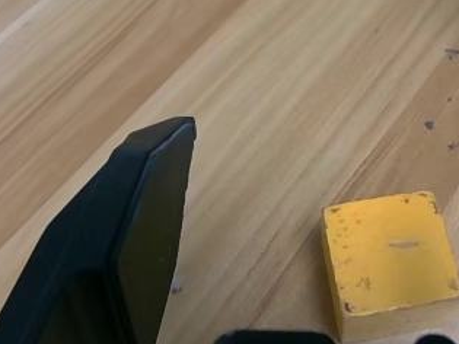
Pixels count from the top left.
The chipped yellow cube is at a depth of 7.2 inches.
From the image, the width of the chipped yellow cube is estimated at 1.6 inches.
